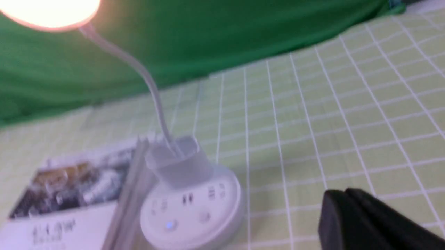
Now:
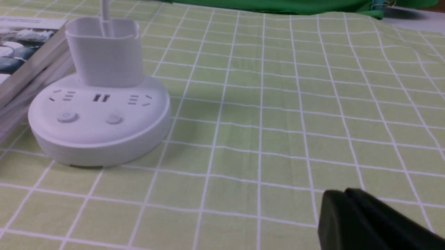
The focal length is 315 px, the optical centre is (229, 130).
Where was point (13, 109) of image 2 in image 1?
[127, 226]
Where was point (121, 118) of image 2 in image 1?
[208, 214]
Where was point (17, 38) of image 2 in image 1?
[110, 166]
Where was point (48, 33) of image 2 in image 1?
[129, 155]
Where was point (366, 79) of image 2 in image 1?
[409, 89]
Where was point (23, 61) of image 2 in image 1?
[122, 187]
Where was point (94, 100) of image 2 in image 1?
[183, 202]
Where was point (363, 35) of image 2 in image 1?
[393, 39]
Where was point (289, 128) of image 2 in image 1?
[350, 170]
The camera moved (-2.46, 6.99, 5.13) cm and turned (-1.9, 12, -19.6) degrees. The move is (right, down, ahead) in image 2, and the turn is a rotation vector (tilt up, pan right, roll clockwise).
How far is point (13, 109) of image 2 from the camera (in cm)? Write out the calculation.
Match in image 1: (127, 226)
Lens distortion: small
With the camera's turn undone = (127, 226) rotated by (1.9, -12, 19.6) degrees = (21, 169)
Disparity in y = 169 − 109 = 60 px
Pixels from centre = 169 − 130 = 39 px
Depth = (focal length × move down − pixels from centre × move ahead) ÷ disparity = (315 × 6.99 − 39 × 5.13) ÷ 60 = (2201.85 − 200.07) ÷ 60 = 2001.78 ÷ 60 = 33.4 cm
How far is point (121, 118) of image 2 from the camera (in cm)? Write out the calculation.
Match in image 1: (208, 214)
Lens distortion: small
With the camera's turn undone = (208, 214) rotated by (1.9, -12, 19.6) degrees = (115, 183)
Disparity in y = 183 − 118 = 65 px
Pixels from centre = 183 − 130 = 53 px
Depth = (focal length × move down − pixels from centre × move ahead) ÷ disparity = (315 × 6.99 − 53 × 5.13) ÷ 65 = (2201.85 − 271.89) ÷ 65 = 1929.96 ÷ 65 = 29.7 cm
